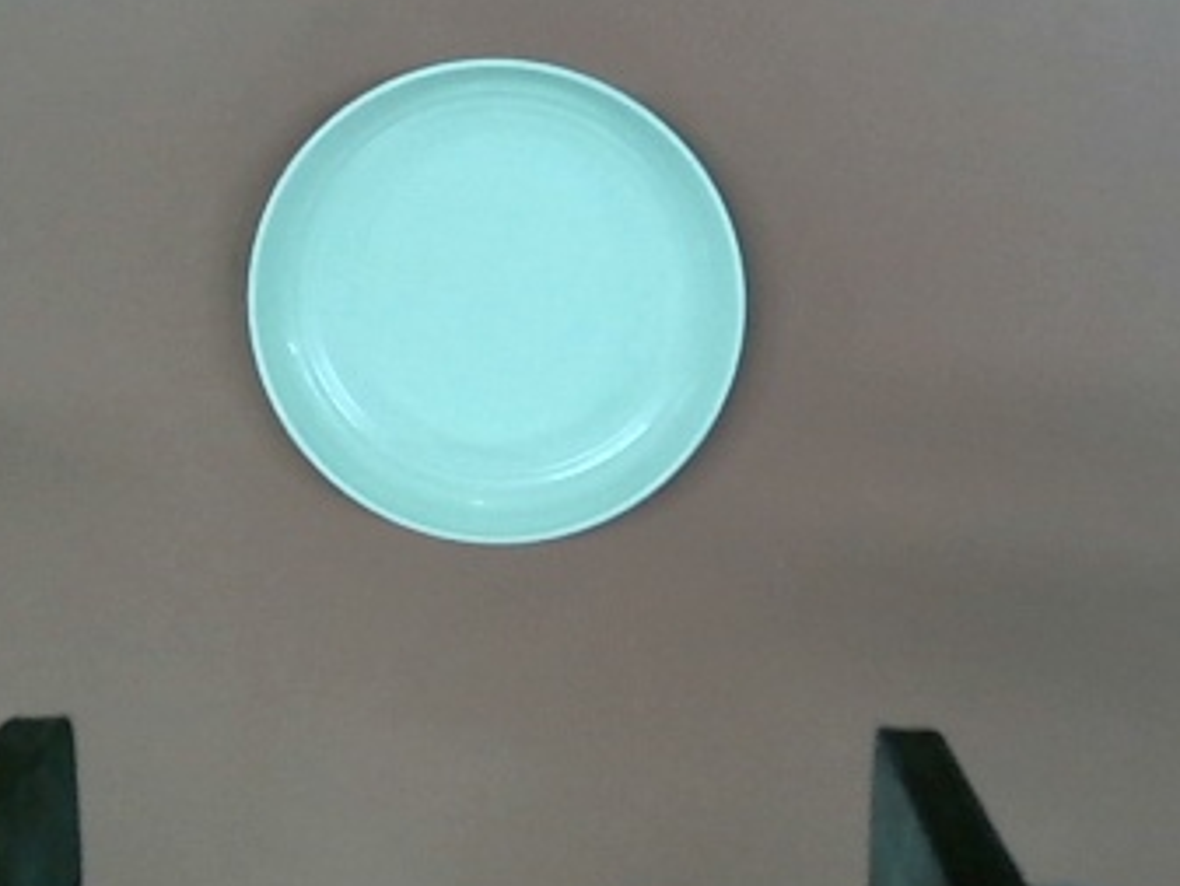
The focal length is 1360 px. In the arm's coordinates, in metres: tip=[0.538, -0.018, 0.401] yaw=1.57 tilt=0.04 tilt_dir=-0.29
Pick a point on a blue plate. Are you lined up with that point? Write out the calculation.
Blue plate: pixel (491, 274)
Spot straight below the gripper: (552, 257)
Error right in the image ≈ -0.025 m
Error up in the image ≈ -0.007 m
Image right, in the arm's axes = (cos(yaw), sin(yaw)) = (cos(1.57), sin(1.57)) = (0.001, 1.000)
Image up, in the arm's axes = (-sin(yaw), cos(yaw)) = (-1.000, 0.001)
Move = error right * image right + error up * image up = -0.025 * (0.001, 1.000) + (-0.007) * (-1.000, 0.001) = (0.007, -0.025) m
Goal = tip + move = (0.538, -0.018) + (0.007, -0.025) = (0.545, -0.043) m
Distance to move = sqrt(0.007^2 + (-0.025)^2) = 0.026 m
Lined up (within 0.02 m)? 0.026 >= 0.02, so no
